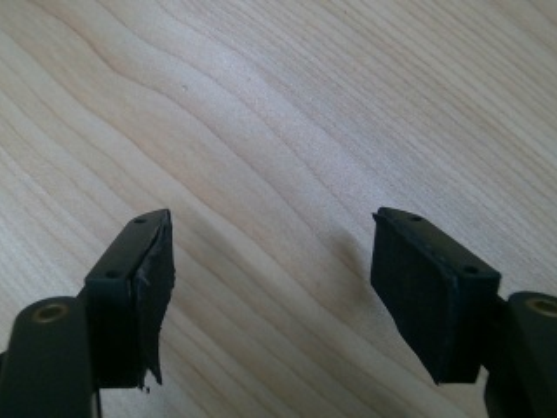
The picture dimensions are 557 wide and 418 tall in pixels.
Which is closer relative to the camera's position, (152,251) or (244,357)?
(152,251)

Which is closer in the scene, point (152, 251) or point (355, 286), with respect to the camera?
point (152, 251)

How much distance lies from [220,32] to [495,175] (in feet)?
0.328

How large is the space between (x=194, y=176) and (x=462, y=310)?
0.260 feet

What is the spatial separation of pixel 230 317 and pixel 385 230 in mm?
50

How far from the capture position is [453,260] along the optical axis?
0.072 meters

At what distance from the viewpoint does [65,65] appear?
0.118 metres

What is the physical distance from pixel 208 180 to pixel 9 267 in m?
0.064

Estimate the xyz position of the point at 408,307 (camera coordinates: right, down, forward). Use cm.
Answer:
(2.7, 2.1, 8.2)

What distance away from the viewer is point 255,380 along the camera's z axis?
10.6 centimetres

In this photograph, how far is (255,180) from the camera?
117mm

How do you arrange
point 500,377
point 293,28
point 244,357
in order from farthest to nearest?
point 293,28 → point 244,357 → point 500,377

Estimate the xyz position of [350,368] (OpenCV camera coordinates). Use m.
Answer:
(0.020, 0.045, 0.109)

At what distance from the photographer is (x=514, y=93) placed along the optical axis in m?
0.131

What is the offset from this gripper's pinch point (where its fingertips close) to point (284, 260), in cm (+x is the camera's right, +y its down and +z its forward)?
(0.3, 0.9, 0.1)

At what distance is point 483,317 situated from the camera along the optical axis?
7.0 cm

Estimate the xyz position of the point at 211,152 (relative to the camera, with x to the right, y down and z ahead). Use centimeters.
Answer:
(-2.1, -1.8, 11.7)

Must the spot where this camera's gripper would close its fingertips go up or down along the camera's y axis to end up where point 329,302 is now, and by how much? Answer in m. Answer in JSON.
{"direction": "down", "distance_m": 0.021}

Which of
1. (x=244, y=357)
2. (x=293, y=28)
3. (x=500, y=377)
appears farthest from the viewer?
(x=293, y=28)

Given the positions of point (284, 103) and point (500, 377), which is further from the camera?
point (284, 103)

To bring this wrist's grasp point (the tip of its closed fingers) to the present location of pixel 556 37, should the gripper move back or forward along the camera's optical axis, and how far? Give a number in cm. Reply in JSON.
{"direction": "forward", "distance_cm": 2.4}

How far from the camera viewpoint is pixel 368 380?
0.358ft

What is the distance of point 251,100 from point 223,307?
6.5cm

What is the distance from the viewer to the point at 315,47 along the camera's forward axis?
5.03 inches

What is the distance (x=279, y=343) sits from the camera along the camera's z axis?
0.356 ft

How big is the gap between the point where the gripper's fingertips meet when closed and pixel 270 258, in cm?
0.8

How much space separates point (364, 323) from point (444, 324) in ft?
0.141
